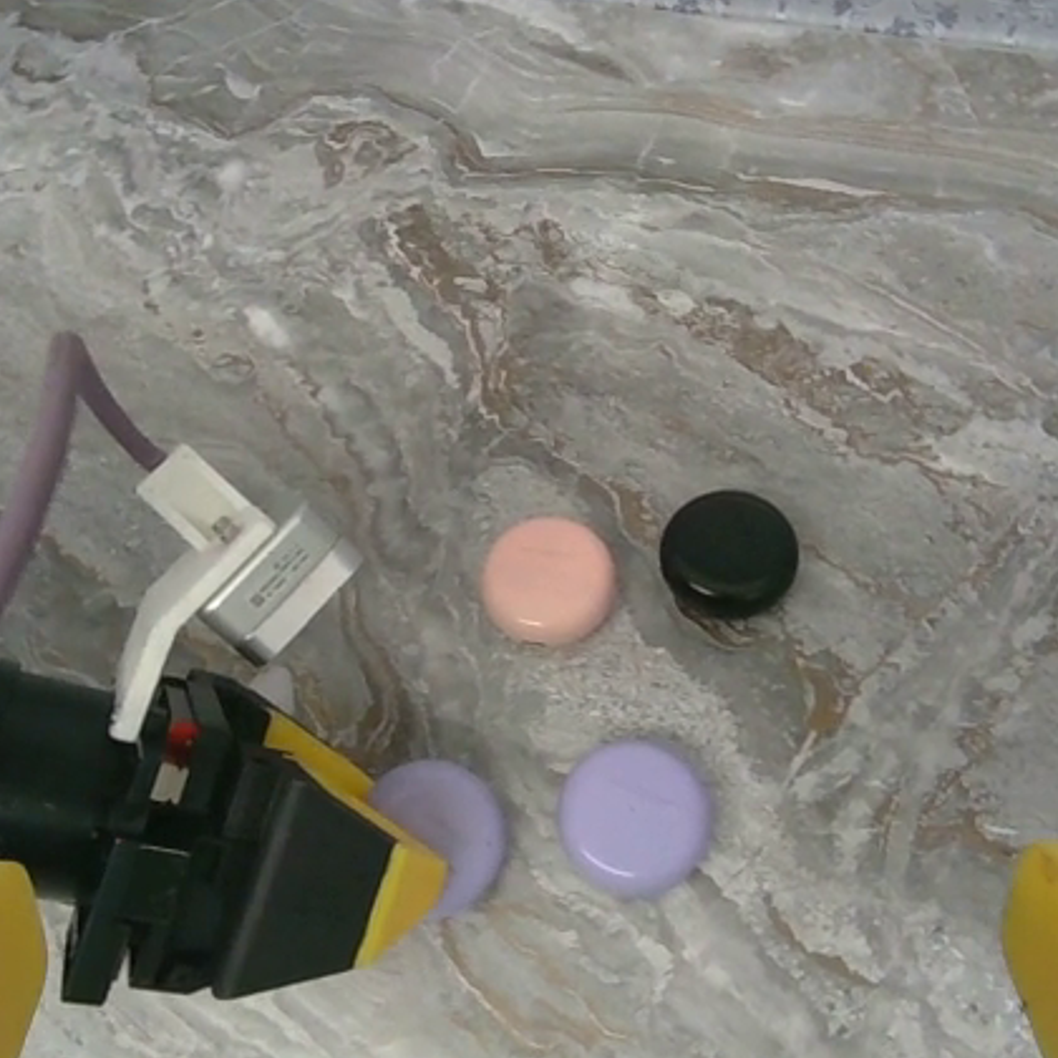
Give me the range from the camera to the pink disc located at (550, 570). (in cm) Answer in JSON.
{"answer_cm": 35.7}
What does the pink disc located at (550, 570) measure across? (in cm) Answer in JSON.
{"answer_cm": 4.8}
